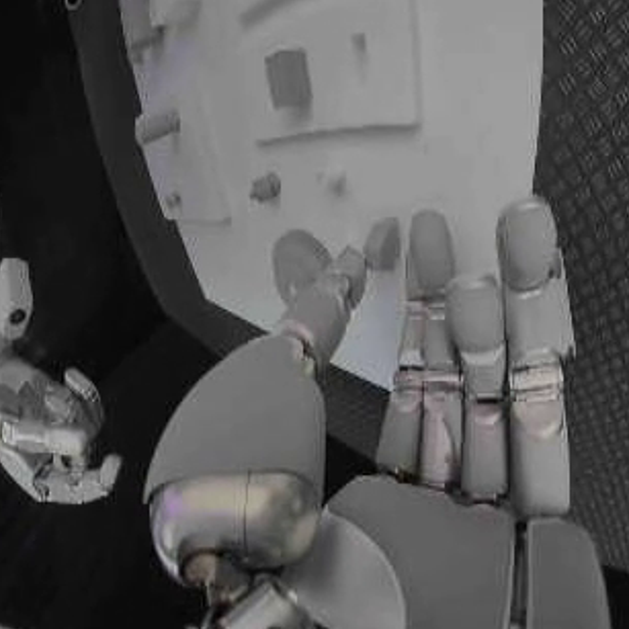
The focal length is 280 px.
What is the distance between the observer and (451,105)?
92mm

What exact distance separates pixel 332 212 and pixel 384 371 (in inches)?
3.98

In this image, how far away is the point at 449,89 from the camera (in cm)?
8.9

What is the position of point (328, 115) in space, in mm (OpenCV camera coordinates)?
(4, -77, 121)

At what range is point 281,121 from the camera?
14.1 cm

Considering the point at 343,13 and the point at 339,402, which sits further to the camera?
the point at 339,402

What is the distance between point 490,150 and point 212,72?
184 millimetres

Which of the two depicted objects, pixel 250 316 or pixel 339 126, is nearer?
pixel 339 126

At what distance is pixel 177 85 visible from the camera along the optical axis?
197 mm

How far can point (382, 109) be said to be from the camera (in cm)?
10.4

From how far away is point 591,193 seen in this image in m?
0.069

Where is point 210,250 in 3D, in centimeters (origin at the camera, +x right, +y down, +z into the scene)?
(-11.3, -5.4, 28.6)

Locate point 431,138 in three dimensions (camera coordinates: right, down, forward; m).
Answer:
(0.048, -0.062, 0.103)

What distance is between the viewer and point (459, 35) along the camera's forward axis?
0.076 metres

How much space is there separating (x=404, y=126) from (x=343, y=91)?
0.102 ft

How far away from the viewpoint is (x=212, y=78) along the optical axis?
0.167m

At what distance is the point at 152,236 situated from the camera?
1.401 ft

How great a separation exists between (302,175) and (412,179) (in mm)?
68

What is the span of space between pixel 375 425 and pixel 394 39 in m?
0.237

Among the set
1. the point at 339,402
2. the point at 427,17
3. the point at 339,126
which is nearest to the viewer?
the point at 427,17

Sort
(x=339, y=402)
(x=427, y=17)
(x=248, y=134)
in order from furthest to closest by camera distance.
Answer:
(x=339, y=402), (x=248, y=134), (x=427, y=17)

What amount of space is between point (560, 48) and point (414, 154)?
0.072 m
